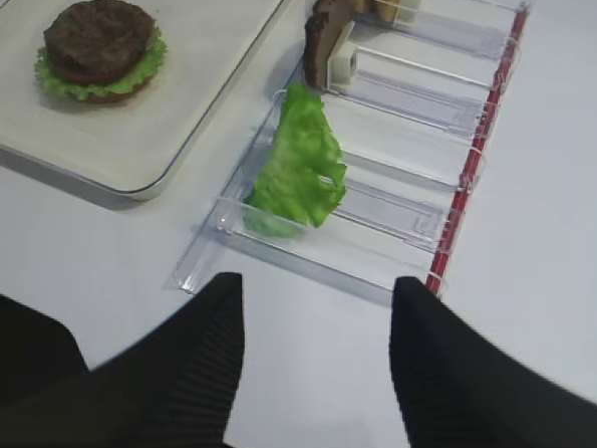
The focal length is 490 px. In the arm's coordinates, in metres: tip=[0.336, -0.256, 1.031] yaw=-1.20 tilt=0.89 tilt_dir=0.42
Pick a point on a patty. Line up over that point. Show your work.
Patty: pixel (96, 40)
Going straight down, the gripper lands at: (342, 407)
Error right in the picture ≈ -0.205 m
Error up in the picture ≈ 0.291 m
Picture right, in the arm's axes = (cos(yaw), sin(yaw)) = (cos(-1.20), sin(-1.20)) = (0.362, -0.932)
Picture up, in the arm's axes = (-sin(yaw), cos(yaw)) = (0.932, 0.362)
Move = error right × picture right + error up × picture up = -0.205 × (0.362, -0.932) + 0.291 × (0.932, 0.362) = (0.197, 0.296) m
Target = tip + move = (0.336, -0.256) + (0.197, 0.296) = (0.533, 0.040) m
Distance to move = √(0.197² + 0.296²) = 0.356 m
Lined up before moving (within 0.02 m)? 0.356 ≥ 0.02, so no
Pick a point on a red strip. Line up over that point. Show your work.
Red strip: pixel (494, 103)
Going straight down, the gripper lands at: (342, 407)
Error right in the picture ≈ 0.144 m
Error up in the picture ≈ 0.257 m
Picture right, in the arm's axes = (cos(yaw), sin(yaw)) = (cos(-1.20), sin(-1.20)) = (0.362, -0.932)
Picture up, in the arm's axes = (-sin(yaw), cos(yaw)) = (0.932, 0.362)
Move = error right × picture right + error up × picture up = 0.144 × (0.362, -0.932) + 0.257 × (0.932, 0.362) = (0.292, -0.041) m
Target = tip + move = (0.336, -0.256) + (0.292, -0.041) = (0.628, -0.297) m
Distance to move = √(0.292² + (-0.041)²) = 0.295 m
Lined up before moving (within 0.02 m)? 0.295 ≥ 0.02, so no
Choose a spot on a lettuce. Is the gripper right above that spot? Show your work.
Lettuce: pixel (147, 65)
Going straight down, the gripper lands at: (342, 407)
Error right in the picture ≈ -0.167 m
Error up in the picture ≈ 0.282 m
Picture right, in the arm's axes = (cos(yaw), sin(yaw)) = (cos(-1.20), sin(-1.20)) = (0.362, -0.932)
Picture up, in the arm's axes = (-sin(yaw), cos(yaw)) = (0.932, 0.362)
Move = error right × picture right + error up × picture up = -0.167 × (0.362, -0.932) + 0.282 × (0.932, 0.362) = (0.202, 0.258) m
Target = tip + move = (0.336, -0.256) + (0.202, 0.258) = (0.538, 0.002) m
Distance to move = √(0.202² + 0.258²) = 0.328 m
Lined up (within 0.02 m)? 0.328 ≥ 0.02, so no
